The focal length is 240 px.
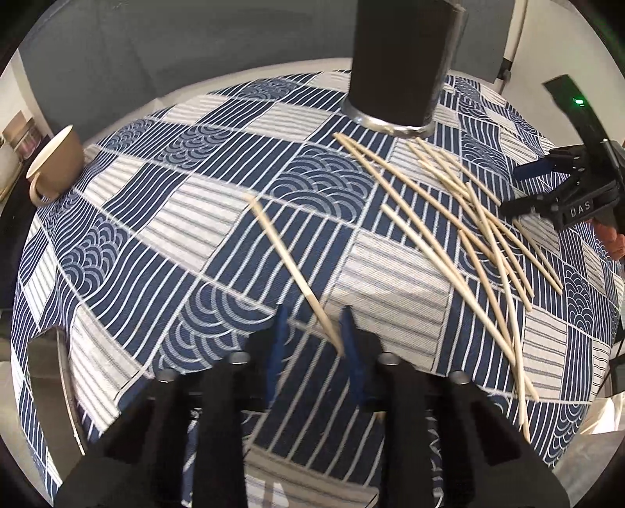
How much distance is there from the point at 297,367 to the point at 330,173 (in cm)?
14.3

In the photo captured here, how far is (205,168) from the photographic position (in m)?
0.189

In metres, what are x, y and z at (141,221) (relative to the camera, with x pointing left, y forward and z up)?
(0.139, 0.160, 0.028)

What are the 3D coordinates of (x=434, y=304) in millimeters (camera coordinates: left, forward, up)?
(-76, 132, -30)

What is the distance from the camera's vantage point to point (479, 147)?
0.227 m

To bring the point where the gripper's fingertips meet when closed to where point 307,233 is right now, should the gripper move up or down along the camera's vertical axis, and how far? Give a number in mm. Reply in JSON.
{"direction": "up", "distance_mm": 49}

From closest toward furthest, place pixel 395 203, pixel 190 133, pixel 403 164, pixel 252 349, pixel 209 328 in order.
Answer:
pixel 252 349 → pixel 209 328 → pixel 395 203 → pixel 403 164 → pixel 190 133

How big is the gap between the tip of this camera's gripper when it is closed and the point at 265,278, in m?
0.035

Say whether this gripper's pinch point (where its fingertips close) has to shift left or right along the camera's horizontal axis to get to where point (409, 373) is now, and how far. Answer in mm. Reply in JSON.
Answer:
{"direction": "right", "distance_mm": 33}

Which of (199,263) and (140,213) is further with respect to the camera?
(140,213)

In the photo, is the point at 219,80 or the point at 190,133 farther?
the point at 219,80

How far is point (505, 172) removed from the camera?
20.8 cm

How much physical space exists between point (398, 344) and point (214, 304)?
10.8 cm

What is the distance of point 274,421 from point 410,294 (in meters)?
0.106

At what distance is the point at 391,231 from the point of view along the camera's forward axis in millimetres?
158

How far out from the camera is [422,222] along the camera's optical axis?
0.162 m

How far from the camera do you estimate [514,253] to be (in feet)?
0.498

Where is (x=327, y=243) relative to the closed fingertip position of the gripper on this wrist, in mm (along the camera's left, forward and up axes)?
(-10, 22, 42)

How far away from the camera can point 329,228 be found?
0.518 ft

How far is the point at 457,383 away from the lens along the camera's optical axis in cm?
6.2

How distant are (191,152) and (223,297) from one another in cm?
15.9

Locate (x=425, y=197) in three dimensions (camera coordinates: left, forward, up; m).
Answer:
(-0.091, 0.173, 0.046)

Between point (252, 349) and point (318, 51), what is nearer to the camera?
point (252, 349)

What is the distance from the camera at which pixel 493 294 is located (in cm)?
13.0

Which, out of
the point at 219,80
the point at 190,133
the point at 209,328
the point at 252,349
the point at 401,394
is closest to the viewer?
the point at 401,394

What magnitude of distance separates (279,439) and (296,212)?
0.141m

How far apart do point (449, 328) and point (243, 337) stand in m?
0.121
